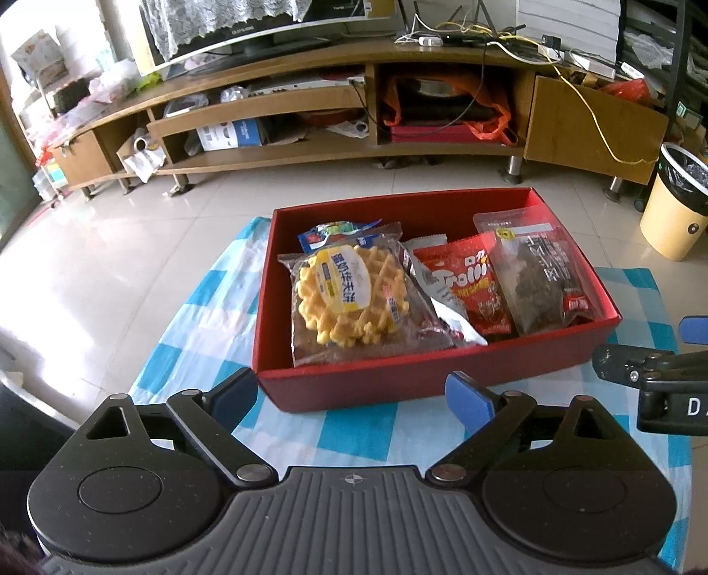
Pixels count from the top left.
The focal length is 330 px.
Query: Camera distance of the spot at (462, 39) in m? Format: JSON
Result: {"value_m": 0.609}
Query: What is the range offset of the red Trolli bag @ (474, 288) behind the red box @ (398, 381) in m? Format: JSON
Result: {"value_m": 0.037}
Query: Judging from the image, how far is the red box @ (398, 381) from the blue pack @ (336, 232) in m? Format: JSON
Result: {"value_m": 0.130}
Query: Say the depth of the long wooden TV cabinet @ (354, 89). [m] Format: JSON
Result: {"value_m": 0.651}
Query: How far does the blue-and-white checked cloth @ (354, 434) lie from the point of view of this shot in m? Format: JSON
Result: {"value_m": 0.242}
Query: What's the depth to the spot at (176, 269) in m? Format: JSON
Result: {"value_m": 0.798}
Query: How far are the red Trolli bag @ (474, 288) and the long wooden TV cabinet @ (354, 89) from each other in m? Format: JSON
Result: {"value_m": 0.622}
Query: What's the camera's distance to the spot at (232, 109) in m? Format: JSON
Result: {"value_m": 0.738}
